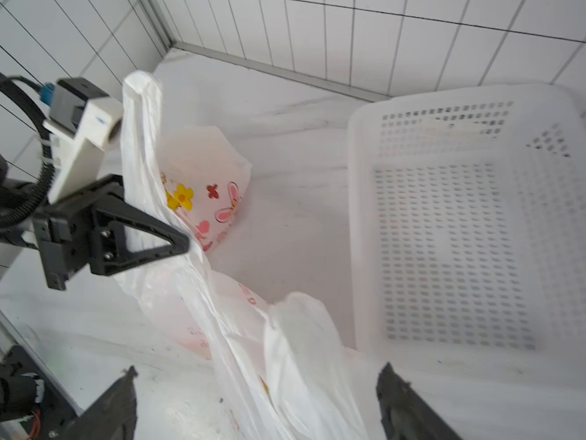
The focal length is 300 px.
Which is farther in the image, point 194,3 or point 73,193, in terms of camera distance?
point 194,3

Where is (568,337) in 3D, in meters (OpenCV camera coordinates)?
(0.315, 0.127, 0.387)

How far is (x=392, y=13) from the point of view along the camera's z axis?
1.552 ft

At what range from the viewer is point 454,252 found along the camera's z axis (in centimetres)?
46.7

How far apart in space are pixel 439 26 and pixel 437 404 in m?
0.482

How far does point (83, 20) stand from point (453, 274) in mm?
823

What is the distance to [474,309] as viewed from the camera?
1.429ft

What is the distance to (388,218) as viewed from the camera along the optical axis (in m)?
0.500

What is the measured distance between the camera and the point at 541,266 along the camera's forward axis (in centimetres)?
42.8

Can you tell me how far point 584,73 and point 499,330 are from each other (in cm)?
32.0

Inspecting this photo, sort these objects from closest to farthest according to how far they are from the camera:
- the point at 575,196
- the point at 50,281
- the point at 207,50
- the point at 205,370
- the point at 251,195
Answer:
1. the point at 50,281
2. the point at 575,196
3. the point at 205,370
4. the point at 251,195
5. the point at 207,50

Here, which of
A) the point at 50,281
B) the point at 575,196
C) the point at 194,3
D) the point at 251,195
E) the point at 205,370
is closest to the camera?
the point at 50,281

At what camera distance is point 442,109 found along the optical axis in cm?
44.2

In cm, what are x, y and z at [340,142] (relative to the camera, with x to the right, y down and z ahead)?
(8.4, -13.5, 57.0)

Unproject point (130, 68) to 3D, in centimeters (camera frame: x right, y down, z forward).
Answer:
(-41.1, -35.5, 69.7)

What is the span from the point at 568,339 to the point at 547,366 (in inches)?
1.46

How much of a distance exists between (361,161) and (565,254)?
0.852ft

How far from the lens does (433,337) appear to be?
429 mm

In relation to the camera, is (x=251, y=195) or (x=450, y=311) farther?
(x=251, y=195)

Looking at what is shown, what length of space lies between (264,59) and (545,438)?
736 millimetres

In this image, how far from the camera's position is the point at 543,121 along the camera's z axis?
43.0 cm

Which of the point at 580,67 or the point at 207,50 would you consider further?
the point at 207,50

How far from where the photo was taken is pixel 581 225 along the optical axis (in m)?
0.385
